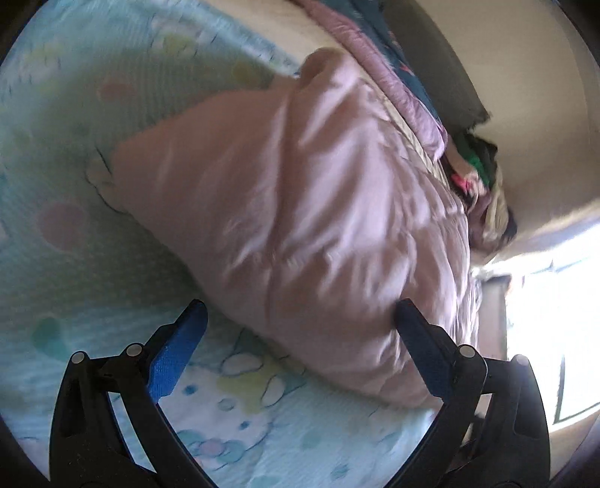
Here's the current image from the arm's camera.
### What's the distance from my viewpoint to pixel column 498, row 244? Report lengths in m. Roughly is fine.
About 1.36 metres.

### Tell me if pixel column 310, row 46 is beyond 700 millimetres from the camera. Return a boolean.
false

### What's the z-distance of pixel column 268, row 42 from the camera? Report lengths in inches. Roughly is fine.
10 inches or so.

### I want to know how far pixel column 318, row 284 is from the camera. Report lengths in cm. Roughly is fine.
Roughly 9 centimetres from the viewpoint.

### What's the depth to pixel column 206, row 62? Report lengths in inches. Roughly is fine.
6 inches, roughly.

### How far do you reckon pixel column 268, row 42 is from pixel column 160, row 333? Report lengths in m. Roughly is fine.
Around 0.38 metres.

